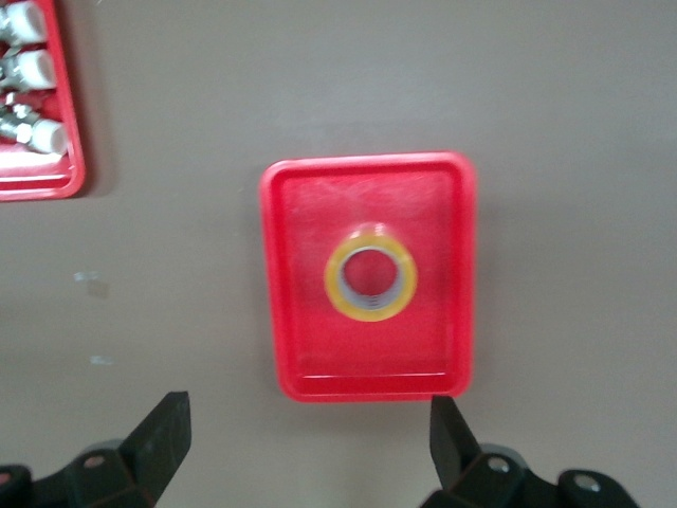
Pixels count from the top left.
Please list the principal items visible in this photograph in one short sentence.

The photograph shows a roll of tape, red trays, metal fittings with white ends, and two black gripper fingers on a grey surface.

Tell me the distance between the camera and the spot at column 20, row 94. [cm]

Approx. 49.0 centimetres

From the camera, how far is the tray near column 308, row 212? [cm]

Approx. 54.0 centimetres

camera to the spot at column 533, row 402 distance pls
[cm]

Approx. 58.6 centimetres

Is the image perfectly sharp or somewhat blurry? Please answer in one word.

Blurry

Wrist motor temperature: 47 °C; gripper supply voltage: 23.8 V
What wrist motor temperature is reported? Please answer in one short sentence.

The reported wrist motor temperature is 47 °C.

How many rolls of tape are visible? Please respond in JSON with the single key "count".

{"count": 1}

